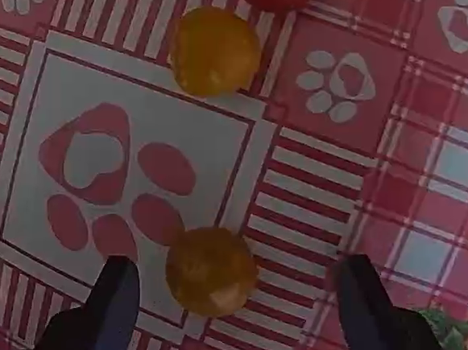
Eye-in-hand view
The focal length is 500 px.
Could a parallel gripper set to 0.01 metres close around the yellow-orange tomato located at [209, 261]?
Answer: No.
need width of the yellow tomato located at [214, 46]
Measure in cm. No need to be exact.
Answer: Somewhere near 2 centimetres.
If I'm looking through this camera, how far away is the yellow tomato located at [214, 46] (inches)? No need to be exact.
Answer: Depth: 4 inches.
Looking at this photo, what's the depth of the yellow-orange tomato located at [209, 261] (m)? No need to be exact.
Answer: About 0.12 metres from the camera.
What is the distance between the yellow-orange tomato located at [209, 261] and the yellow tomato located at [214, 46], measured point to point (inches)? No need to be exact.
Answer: That's roughly 2 inches.
